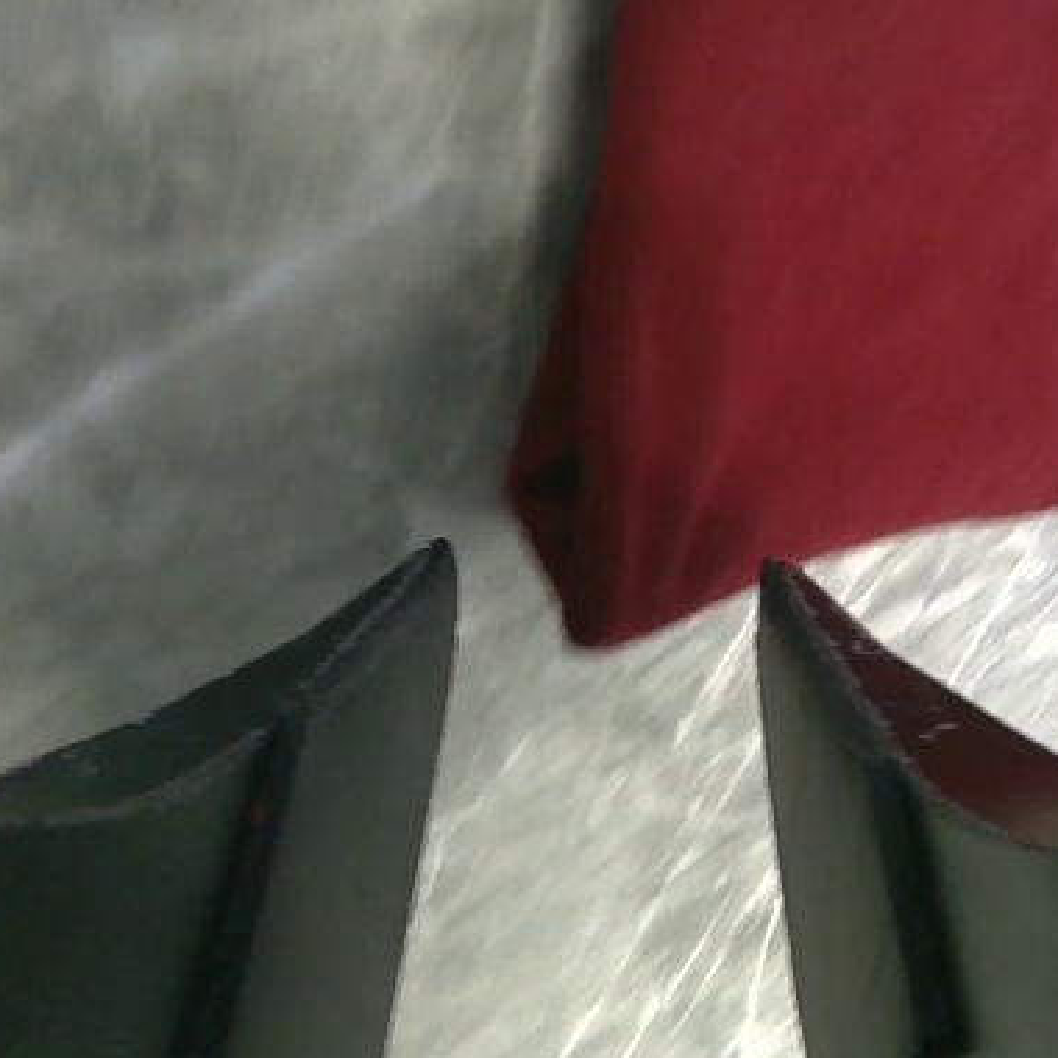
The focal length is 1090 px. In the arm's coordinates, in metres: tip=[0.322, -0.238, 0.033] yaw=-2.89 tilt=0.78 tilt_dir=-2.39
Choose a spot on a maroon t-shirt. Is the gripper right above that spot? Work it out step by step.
Maroon t-shirt: pixel (1031, 87)
Spot straight below the gripper: (574, 556)
Offset right in the image ~ 0.097 m
Offset up in the image ~ 0.052 m
Image right, in the arm's axes = (cos(yaw), sin(yaw)) = (cos(-2.89), sin(-2.89)) = (-0.969, -0.249)
Image up, in the arm's axes = (-sin(yaw), cos(yaw)) = (0.249, -0.969)
Move = offset right * image right + offset up * image up = 0.097 * (-0.969, -0.249) + 0.052 * (0.249, -0.969) = (-0.081, -0.075) m
Goal = tip + move = (0.322, -0.238) + (-0.081, -0.075) = (0.241, -0.313) m
Distance to move = sqrt((-0.081)**2 + (-0.075)**2) = 0.110 m
Lined up (within 0.02 m)? 0.110 >= 0.02, so no
